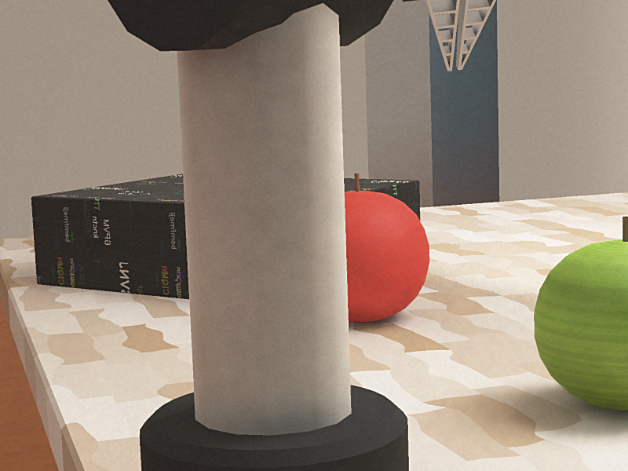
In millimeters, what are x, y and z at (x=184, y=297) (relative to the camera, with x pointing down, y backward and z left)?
(39, -768, 82)

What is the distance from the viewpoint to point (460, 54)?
1.025 m

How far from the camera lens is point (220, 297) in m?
0.365

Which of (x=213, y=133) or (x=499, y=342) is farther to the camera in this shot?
(x=499, y=342)

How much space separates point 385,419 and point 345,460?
1.10 inches

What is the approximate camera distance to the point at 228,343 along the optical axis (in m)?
0.366

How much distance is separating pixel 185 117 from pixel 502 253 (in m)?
0.566

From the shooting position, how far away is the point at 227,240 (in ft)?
1.182

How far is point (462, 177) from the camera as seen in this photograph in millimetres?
2044

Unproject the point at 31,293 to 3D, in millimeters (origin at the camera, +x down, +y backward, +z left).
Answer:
(39, -805, 186)

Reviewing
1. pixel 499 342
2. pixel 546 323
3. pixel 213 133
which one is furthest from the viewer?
pixel 499 342

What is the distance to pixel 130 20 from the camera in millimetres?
358

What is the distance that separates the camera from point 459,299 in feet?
2.419

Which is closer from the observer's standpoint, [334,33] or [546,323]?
[334,33]

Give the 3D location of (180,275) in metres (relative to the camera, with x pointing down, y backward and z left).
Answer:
(0.025, -0.767, 0.084)

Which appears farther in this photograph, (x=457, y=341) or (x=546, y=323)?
(x=457, y=341)

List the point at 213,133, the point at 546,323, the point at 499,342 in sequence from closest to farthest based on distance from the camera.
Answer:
the point at 213,133 < the point at 546,323 < the point at 499,342

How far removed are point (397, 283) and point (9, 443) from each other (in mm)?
2117

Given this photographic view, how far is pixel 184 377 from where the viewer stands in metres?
0.577

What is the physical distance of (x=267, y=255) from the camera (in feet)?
1.177

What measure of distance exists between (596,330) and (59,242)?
45.1 cm

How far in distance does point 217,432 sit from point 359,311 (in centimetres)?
29.4
